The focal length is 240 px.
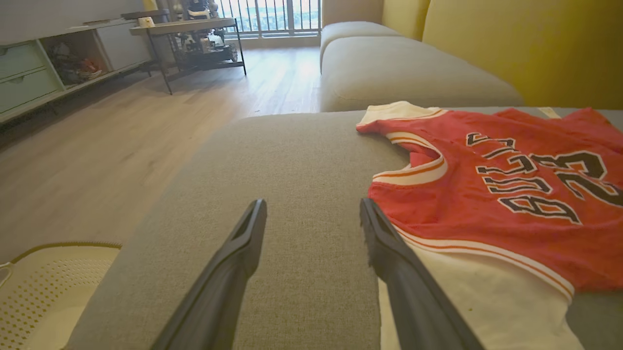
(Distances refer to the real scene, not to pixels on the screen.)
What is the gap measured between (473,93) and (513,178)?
0.531 m

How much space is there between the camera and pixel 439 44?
118.3 cm

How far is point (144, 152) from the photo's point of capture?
1154 millimetres

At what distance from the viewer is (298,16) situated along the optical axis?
3322 millimetres

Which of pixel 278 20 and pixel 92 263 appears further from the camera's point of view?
pixel 278 20

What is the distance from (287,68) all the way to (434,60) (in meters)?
1.667

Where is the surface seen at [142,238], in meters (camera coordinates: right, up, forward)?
(-0.177, -0.076, 0.249)

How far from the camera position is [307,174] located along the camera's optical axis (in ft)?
0.995

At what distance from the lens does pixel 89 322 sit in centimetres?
18.9

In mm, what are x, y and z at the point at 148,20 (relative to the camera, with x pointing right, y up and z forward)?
(-1156, 1058, 1658)

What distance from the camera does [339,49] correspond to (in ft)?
3.892

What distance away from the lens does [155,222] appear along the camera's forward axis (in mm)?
266

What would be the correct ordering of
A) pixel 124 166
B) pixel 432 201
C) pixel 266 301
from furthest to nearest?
pixel 124 166, pixel 432 201, pixel 266 301

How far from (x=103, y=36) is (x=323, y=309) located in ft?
8.477

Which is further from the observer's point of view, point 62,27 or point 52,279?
point 62,27

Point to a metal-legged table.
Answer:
[185, 26]

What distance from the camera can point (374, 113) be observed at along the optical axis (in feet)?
1.447

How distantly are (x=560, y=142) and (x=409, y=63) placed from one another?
67.8 centimetres
